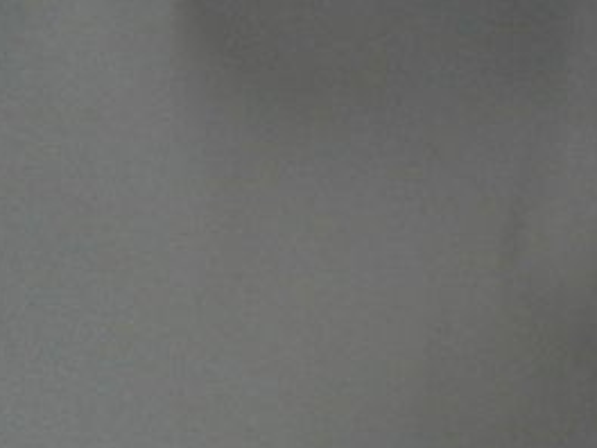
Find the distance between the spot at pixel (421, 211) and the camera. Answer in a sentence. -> It's 33.3 cm away.
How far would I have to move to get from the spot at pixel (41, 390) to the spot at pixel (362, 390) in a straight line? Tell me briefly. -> Around 10.2 cm, point to point.
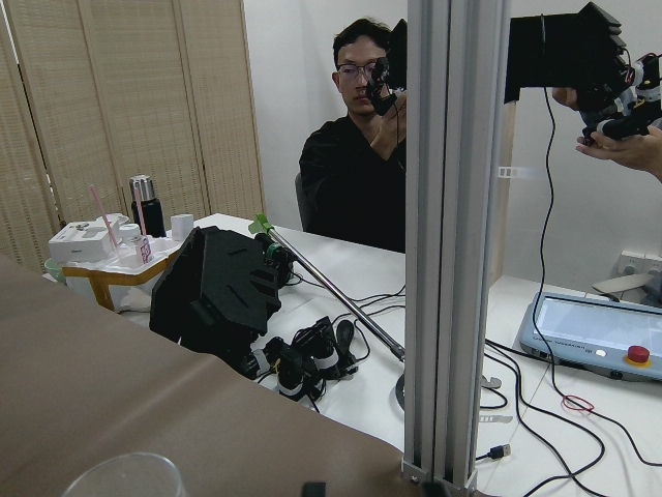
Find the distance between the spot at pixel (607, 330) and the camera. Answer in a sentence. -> It's 83.5 cm away.
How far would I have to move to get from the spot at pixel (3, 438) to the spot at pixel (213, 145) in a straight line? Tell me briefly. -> Around 190.7 cm, point to point.
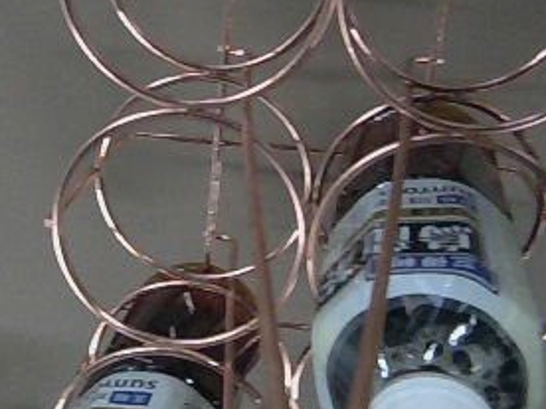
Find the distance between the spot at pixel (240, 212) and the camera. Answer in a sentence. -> It's 51.1 cm away.
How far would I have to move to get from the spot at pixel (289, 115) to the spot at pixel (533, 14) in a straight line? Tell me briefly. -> Around 13.2 cm, point to point.
